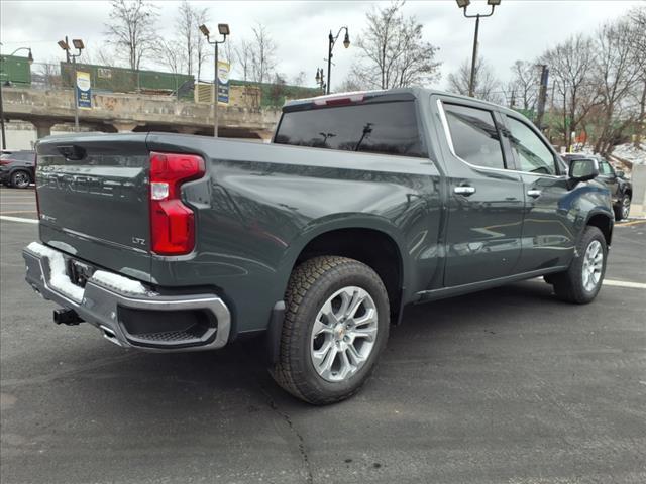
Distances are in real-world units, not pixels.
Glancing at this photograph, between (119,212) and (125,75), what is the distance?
39.8 metres

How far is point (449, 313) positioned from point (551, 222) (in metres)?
1.23

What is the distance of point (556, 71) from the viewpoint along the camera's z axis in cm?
3472

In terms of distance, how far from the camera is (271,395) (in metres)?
3.09

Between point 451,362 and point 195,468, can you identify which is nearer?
point 195,468

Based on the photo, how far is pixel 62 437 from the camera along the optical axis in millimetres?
2637

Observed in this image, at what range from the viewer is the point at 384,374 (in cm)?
344

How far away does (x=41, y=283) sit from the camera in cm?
307

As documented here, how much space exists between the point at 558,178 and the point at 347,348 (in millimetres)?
2767

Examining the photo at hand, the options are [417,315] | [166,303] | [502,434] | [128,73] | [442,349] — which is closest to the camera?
[166,303]

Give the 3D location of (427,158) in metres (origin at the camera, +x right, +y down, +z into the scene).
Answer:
(0.69, -0.55, 3.40)

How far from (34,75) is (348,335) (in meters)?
39.7

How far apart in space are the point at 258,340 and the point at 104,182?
1.12 metres

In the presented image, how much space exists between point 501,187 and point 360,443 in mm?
2242

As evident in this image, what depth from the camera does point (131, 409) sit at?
2920mm

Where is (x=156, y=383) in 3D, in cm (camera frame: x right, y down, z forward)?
(-105, 89, 324)

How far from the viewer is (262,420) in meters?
2.80

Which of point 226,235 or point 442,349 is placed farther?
point 442,349

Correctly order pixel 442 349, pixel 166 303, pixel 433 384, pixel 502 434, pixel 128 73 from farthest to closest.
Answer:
pixel 128 73 > pixel 442 349 > pixel 433 384 > pixel 502 434 > pixel 166 303

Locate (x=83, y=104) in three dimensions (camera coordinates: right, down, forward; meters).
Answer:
(-13.12, -7.54, 28.11)

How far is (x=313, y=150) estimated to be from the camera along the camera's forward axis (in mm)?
2744

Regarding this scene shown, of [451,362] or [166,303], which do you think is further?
[451,362]

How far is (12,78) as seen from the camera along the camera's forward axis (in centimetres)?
3456
